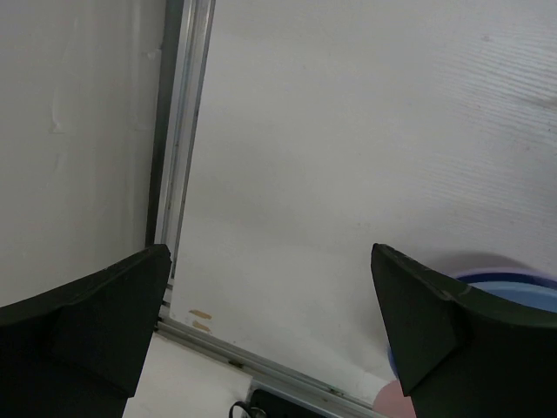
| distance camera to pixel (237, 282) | 41.4 centimetres |
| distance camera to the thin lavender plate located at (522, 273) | 31.4 centimetres |
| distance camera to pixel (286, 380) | 43.4 centimetres |
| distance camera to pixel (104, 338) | 10.0 centimetres |
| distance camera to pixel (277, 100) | 34.3 centimetres |
